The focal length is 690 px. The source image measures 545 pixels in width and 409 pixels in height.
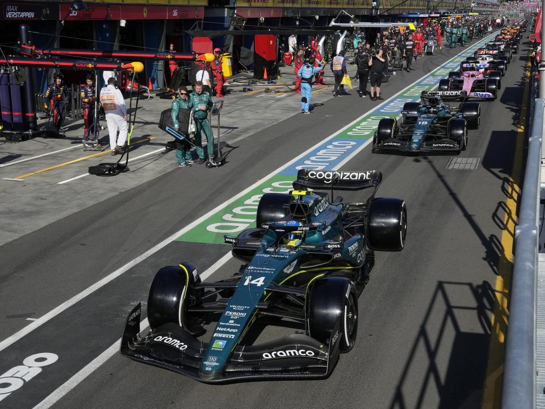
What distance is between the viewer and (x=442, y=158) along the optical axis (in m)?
15.7

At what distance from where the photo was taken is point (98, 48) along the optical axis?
2594 centimetres

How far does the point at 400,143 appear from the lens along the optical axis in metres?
15.7

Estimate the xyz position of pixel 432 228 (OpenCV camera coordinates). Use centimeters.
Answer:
(249, 38, 1072)

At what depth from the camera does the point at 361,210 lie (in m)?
10.1

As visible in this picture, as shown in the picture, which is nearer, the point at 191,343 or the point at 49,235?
the point at 191,343

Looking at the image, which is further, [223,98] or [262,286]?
[223,98]

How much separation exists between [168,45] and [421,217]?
22.3m

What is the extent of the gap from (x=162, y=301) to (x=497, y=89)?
65.5 feet

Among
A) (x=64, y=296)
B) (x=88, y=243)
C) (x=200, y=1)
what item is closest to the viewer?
(x=64, y=296)

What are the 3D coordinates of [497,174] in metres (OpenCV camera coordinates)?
(4.59, -0.60, 13.99)

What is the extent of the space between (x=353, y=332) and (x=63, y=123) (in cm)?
1659

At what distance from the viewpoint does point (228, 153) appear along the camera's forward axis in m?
16.9

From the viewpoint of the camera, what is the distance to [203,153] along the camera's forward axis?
1586 cm

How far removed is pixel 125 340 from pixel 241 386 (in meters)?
1.23

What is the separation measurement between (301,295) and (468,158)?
9.73 meters

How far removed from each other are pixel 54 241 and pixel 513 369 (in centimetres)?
963

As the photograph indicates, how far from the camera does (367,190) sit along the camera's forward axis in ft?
45.7

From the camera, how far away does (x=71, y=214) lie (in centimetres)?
1212

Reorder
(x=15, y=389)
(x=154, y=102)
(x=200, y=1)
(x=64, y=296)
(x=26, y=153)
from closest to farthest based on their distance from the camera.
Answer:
(x=15, y=389) → (x=64, y=296) → (x=26, y=153) → (x=154, y=102) → (x=200, y=1)

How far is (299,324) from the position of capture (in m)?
7.66

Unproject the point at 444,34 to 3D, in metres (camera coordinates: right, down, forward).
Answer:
(18.79, -18.53, 74.96)
